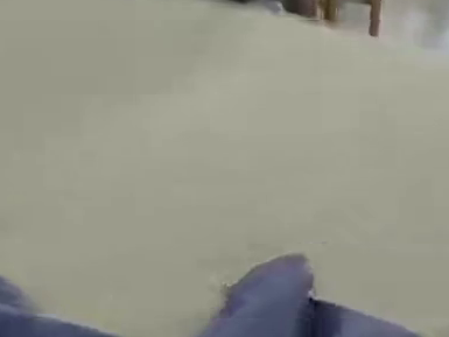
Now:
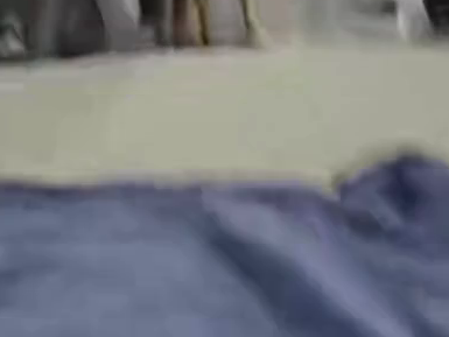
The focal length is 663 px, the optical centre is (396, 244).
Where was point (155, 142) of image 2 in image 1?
[220, 159]
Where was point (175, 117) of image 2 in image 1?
[258, 120]
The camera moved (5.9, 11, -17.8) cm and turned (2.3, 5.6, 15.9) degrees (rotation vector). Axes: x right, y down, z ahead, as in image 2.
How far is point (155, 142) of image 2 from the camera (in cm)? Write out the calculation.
Match in image 1: (220, 159)
Lens distortion: too large to triangulate
Estimated depth ≈ 67.9 cm
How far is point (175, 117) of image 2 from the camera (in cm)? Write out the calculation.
Match in image 1: (258, 120)
Lens distortion: too large to triangulate
Estimated depth ≈ 76.3 cm
